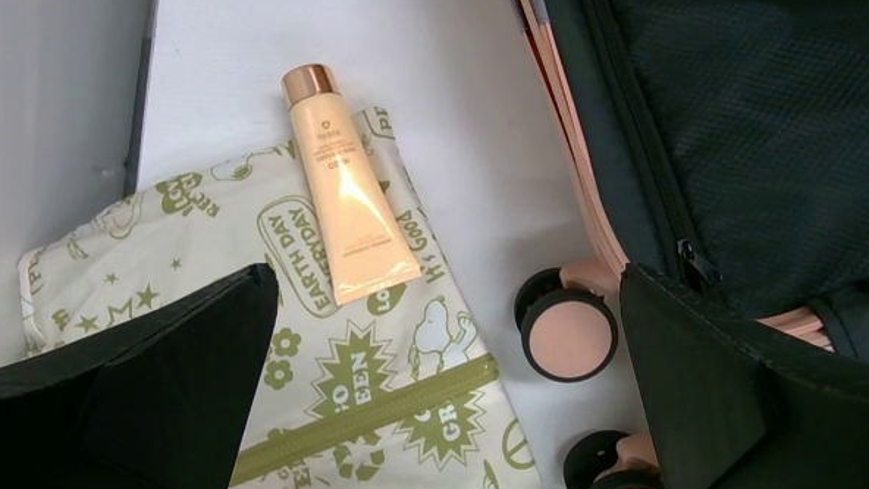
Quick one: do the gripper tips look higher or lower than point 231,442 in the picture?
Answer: higher
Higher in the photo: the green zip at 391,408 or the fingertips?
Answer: the fingertips
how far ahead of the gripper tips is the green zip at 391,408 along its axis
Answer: 0.041 m
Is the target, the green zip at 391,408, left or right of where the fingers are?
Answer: left
